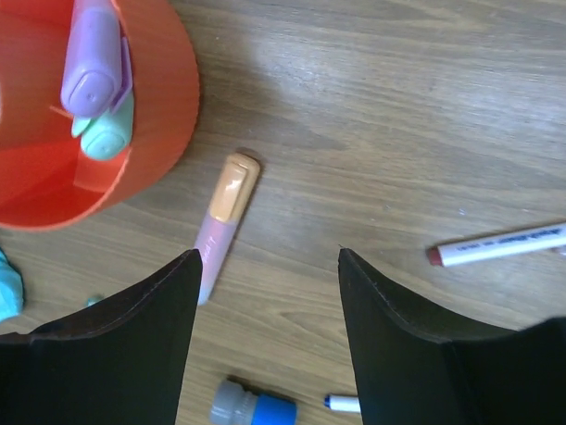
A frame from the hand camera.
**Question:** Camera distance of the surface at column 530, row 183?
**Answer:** roughly 21.0 cm

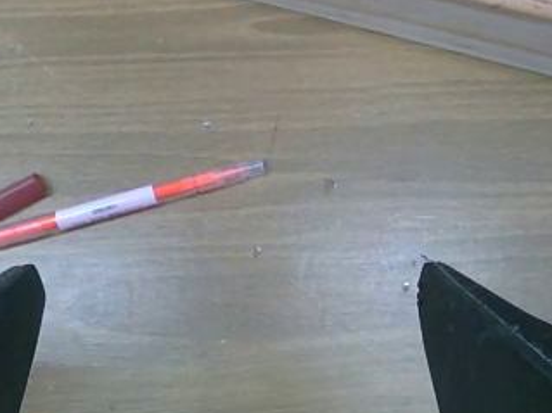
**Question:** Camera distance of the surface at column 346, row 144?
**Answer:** roughly 33.3 cm

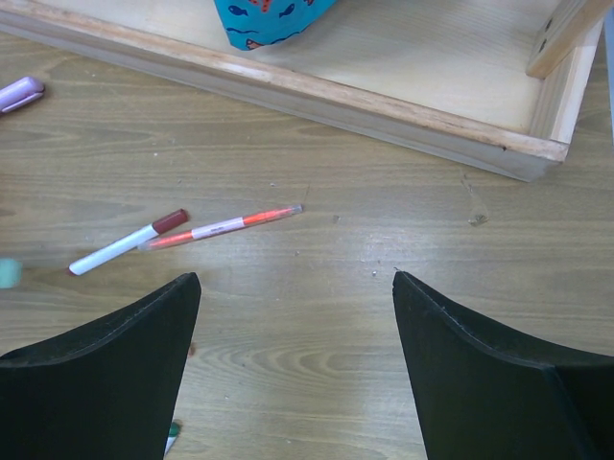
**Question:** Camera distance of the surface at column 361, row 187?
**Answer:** roughly 34.5 cm

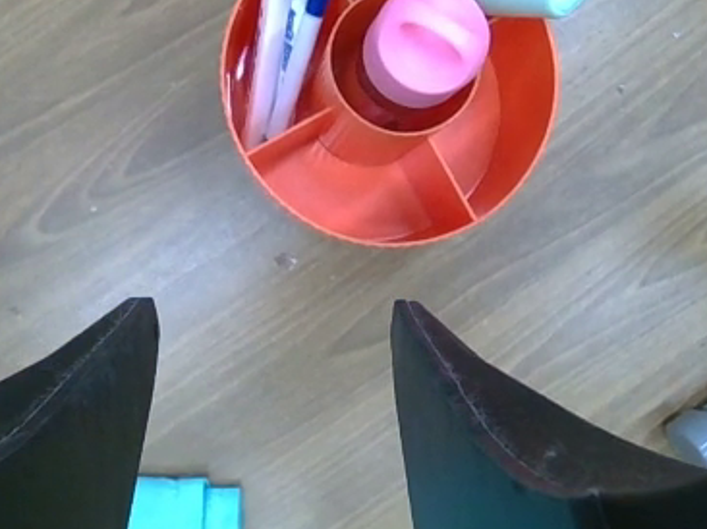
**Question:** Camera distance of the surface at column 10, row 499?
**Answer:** roughly 7.5 cm

